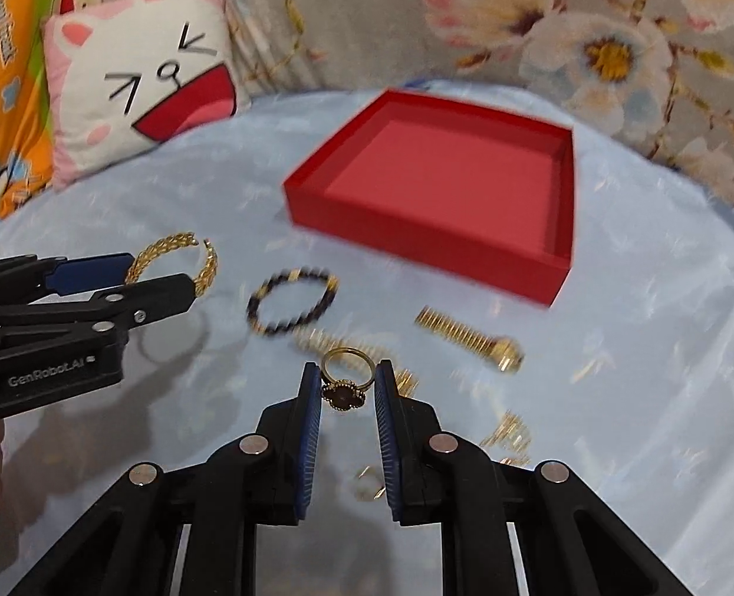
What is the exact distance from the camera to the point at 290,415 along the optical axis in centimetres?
8.8

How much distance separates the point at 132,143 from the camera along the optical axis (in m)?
0.445

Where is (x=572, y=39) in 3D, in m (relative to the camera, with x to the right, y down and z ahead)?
(0.269, -0.325, 0.323)

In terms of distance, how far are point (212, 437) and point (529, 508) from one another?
7.17 inches

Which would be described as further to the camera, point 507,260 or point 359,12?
point 359,12

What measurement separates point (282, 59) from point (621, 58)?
54.2cm

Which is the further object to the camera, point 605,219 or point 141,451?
point 605,219

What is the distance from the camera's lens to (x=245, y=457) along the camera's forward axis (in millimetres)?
69

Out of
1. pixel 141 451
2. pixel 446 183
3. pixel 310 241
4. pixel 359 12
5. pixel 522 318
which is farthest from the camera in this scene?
pixel 359 12

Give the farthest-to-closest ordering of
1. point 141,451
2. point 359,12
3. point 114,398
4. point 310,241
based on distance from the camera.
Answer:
point 359,12 → point 310,241 → point 114,398 → point 141,451

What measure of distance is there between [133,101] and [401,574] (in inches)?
24.84

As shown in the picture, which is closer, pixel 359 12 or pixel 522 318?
pixel 522 318

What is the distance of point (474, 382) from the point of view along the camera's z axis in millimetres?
220

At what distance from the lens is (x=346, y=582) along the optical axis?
0.138 metres

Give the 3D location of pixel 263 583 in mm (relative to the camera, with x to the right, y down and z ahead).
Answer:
(-48, 142, 134)

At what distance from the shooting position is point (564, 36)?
0.326 m

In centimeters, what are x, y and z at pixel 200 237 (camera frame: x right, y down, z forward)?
(-15.8, -5.7, 31.9)

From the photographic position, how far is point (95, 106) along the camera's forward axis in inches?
15.05

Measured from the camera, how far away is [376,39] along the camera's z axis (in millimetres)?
450

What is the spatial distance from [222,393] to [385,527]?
0.126m

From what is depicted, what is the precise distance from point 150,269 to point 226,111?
364 millimetres

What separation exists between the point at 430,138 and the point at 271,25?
1.193ft

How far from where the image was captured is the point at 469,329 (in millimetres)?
249
